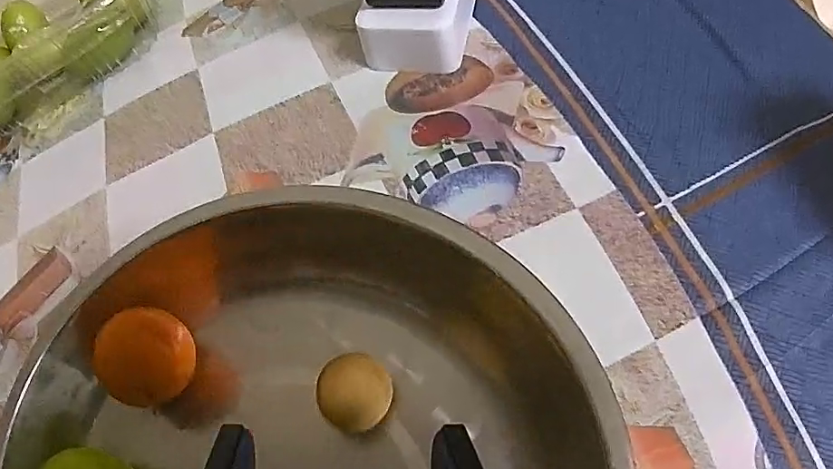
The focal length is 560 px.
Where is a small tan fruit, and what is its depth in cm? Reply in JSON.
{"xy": [355, 394], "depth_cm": 17.6}
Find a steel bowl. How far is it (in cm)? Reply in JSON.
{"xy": [577, 346], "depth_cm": 15.1}
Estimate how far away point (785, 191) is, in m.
0.179
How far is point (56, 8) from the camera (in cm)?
35.6
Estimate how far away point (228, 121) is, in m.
0.274
